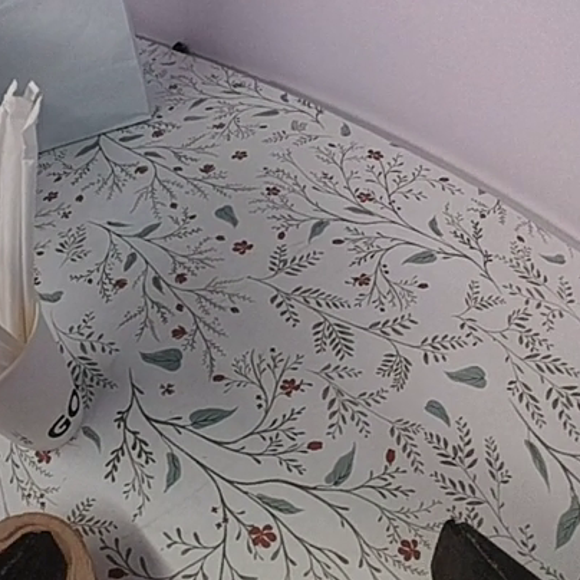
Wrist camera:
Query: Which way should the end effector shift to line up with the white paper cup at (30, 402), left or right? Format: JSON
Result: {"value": "left"}
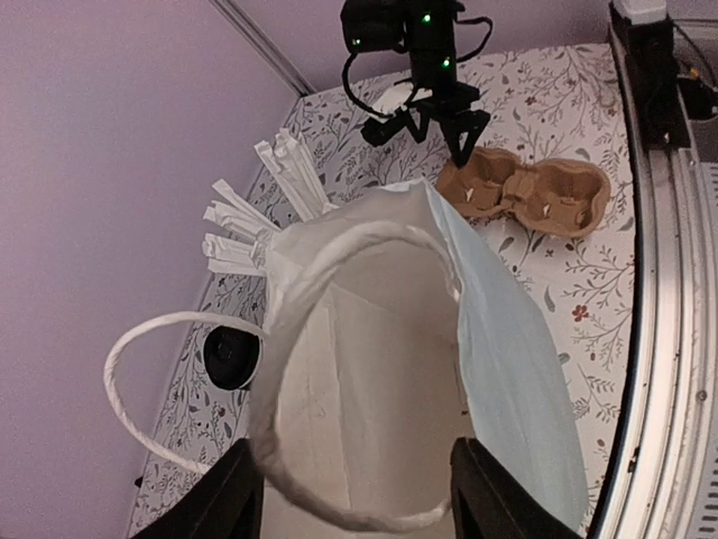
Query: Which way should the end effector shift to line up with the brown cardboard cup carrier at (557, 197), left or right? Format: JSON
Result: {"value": "right"}
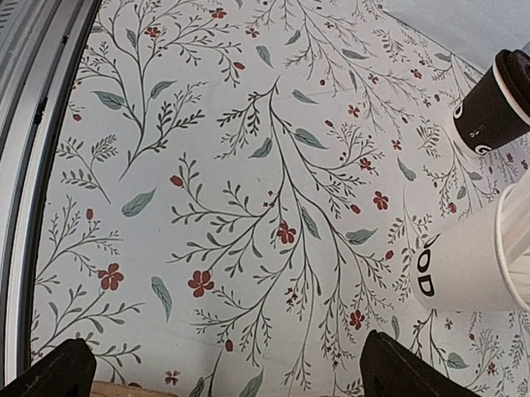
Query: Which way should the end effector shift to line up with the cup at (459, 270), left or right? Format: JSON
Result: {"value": "right"}
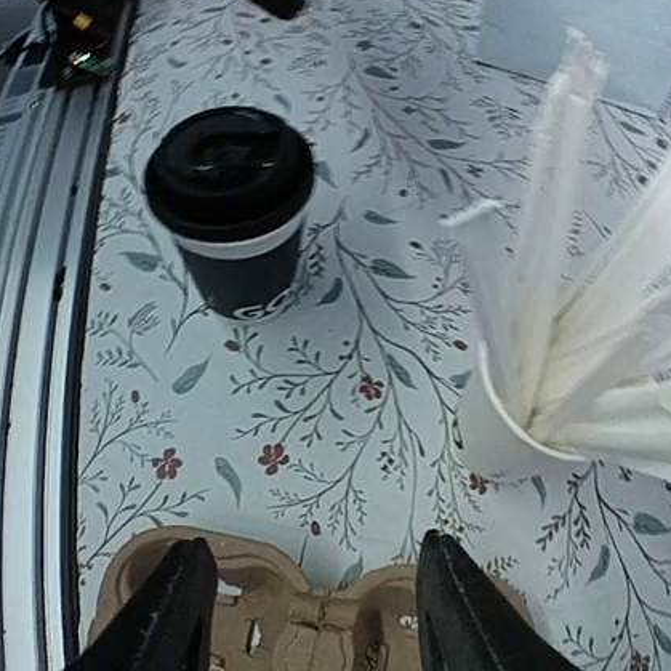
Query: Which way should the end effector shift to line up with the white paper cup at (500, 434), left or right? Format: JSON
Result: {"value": "right"}
